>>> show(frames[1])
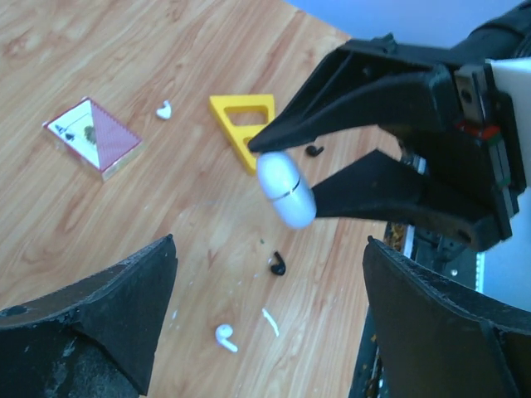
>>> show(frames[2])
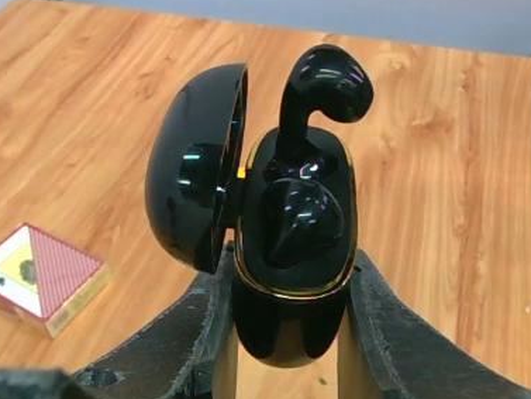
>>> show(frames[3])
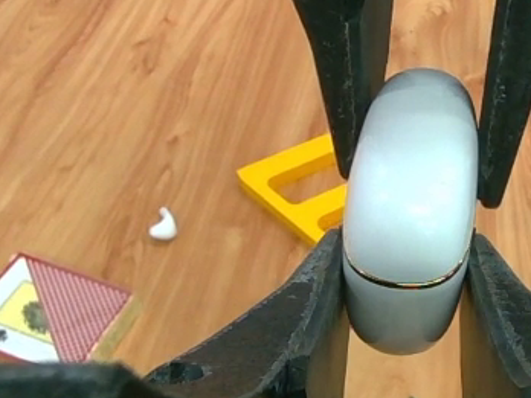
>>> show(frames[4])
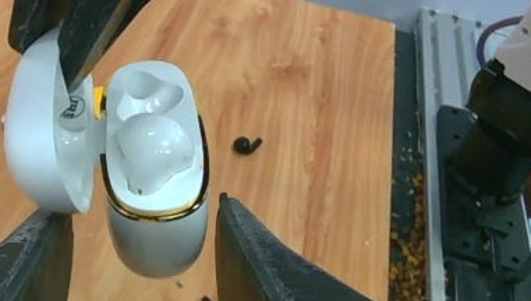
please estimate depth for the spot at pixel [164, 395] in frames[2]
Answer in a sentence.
The spot at pixel [164, 395] in frames[2] sits about 66 millimeters away.
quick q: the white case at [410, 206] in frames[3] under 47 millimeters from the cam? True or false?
False.
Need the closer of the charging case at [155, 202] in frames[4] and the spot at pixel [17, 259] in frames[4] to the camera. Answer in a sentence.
That would be the spot at pixel [17, 259] in frames[4].
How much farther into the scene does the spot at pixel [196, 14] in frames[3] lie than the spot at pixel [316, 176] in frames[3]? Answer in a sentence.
It's 160 millimeters farther away.
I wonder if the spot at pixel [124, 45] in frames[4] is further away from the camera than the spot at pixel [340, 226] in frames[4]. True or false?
True.
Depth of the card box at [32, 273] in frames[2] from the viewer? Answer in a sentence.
That's 479 millimeters.
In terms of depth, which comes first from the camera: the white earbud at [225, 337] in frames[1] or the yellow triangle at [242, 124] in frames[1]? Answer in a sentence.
It looks like the white earbud is nearer.
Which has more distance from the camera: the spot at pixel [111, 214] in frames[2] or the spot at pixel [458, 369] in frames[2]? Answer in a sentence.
That would be the spot at pixel [111, 214] in frames[2].
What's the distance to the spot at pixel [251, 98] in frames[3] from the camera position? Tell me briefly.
About 593 millimeters from the camera.
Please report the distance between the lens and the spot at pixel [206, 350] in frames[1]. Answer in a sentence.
It's 375 millimeters away.
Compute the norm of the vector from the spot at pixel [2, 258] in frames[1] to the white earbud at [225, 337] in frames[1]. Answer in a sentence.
It comes to 239 millimeters.
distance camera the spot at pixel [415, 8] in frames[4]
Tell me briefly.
843 millimeters.
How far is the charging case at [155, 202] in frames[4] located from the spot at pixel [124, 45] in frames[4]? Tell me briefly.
~550 millimeters
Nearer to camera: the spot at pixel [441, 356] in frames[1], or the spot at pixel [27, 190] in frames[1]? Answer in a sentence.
Pretty sure it's the spot at pixel [441, 356] in frames[1].
